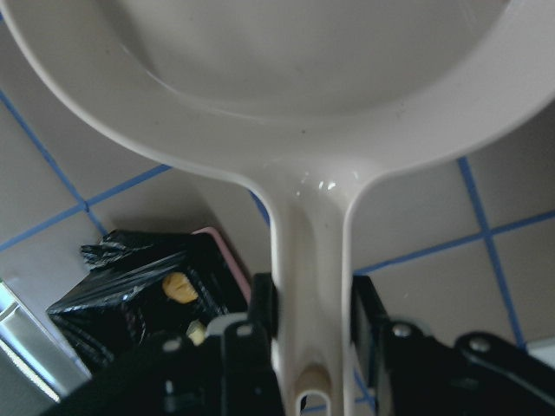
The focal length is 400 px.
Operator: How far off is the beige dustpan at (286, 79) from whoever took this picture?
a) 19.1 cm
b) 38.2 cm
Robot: a
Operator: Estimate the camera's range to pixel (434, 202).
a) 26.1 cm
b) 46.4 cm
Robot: b
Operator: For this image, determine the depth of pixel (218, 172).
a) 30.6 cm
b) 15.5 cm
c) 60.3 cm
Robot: b
